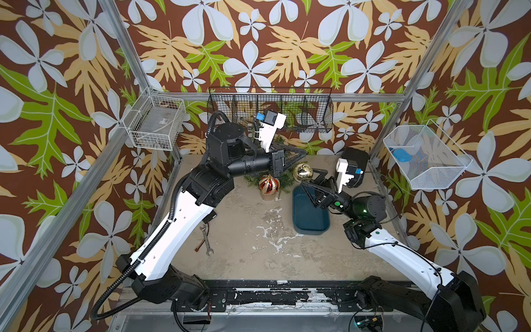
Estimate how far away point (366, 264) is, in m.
0.85
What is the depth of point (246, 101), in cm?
95.0
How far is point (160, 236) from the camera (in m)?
0.40
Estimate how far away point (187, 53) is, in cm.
82.2
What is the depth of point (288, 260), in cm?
85.5
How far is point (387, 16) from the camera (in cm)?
72.8
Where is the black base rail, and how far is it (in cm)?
(286, 295), 77.4 cm
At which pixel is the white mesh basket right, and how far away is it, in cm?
(435, 162), 80.1 cm
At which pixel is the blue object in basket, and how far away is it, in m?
(401, 154), 0.880 m
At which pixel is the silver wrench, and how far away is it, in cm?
(202, 227), 93.9 cm
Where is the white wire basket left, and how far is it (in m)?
(156, 122), 0.874 m
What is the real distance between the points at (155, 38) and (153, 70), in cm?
13.8
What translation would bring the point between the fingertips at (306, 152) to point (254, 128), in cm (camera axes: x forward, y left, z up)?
-5.1, 12.4, 4.8
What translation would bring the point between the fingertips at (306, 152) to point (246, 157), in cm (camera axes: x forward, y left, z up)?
-5.1, 14.2, -1.7
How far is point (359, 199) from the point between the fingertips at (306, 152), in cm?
19.9
